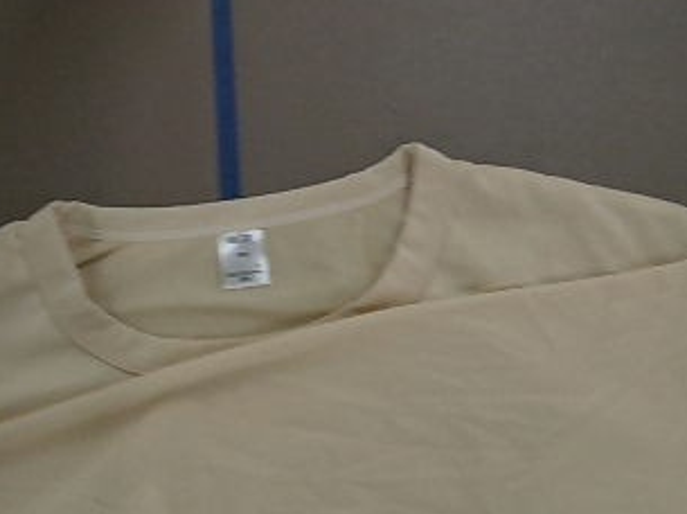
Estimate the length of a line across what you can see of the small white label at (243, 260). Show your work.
Real size ≈ 2.5 cm
Edge pixels: (240, 230), (246, 287)
Size in the image = √((246 − 240)² + (287 − 230)²) = 57 px
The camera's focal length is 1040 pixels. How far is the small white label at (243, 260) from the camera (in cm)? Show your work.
Depth = focal length × real size / size in the image = 1040 × 2.5 / 57 = 45.6 cm
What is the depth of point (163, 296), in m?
0.459
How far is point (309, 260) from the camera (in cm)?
46.1
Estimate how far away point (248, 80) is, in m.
0.496
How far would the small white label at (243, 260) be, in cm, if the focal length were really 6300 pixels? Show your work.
Depth = focal length × real size / size in the image = 6300 × 2.5 / 57 = 276.3 cm
